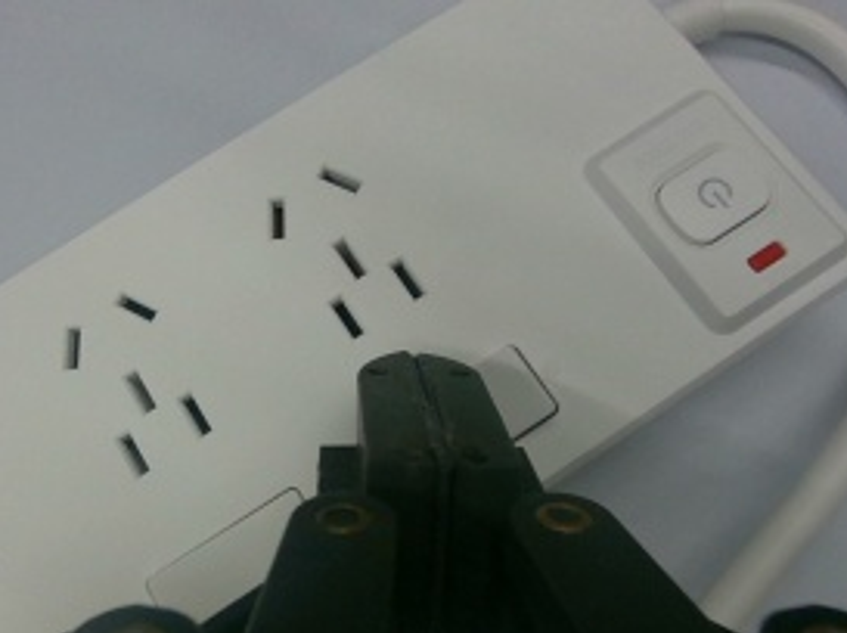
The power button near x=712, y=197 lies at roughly 12 centimetres from the camera.
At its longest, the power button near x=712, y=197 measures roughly 2 centimetres.
